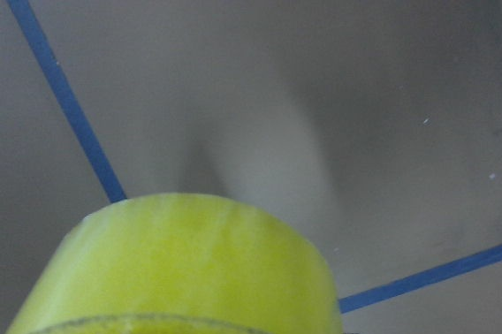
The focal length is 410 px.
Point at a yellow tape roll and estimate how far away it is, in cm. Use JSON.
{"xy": [195, 274], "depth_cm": 10.1}
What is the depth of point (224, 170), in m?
0.229
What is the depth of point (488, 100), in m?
0.214
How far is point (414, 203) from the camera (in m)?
0.231
